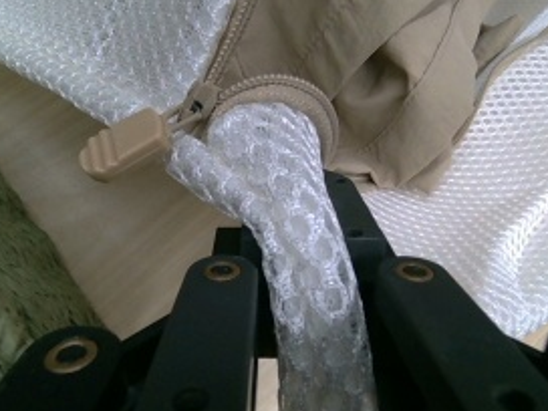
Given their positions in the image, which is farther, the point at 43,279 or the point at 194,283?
the point at 43,279

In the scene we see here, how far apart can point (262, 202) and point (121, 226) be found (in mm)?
138

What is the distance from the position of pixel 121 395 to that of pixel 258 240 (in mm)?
36

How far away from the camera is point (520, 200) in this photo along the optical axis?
168 mm

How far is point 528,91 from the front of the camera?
0.185 meters

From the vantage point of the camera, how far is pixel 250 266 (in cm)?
7.9

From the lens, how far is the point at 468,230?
165 millimetres

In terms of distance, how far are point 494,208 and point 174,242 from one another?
140mm

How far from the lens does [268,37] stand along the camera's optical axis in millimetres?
131

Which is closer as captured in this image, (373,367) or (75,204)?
(373,367)

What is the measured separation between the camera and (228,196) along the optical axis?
0.092 m

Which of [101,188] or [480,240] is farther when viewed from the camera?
[101,188]

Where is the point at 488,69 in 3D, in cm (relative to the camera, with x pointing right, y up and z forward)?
(9.4, 6.0, 19.2)

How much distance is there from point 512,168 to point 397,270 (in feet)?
0.419

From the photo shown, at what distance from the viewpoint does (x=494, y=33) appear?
191 millimetres

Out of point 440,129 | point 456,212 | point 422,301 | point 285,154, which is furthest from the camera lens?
point 456,212

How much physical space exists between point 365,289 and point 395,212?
98 millimetres

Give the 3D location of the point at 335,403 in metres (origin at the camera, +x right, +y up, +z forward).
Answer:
(0.010, -0.033, 0.073)

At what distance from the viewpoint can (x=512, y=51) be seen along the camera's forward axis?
0.194m

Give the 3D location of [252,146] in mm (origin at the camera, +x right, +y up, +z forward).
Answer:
(-5, 13, 99)

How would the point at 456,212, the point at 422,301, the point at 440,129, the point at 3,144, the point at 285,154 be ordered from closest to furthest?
1. the point at 422,301
2. the point at 285,154
3. the point at 440,129
4. the point at 456,212
5. the point at 3,144

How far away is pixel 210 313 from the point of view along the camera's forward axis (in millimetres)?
66
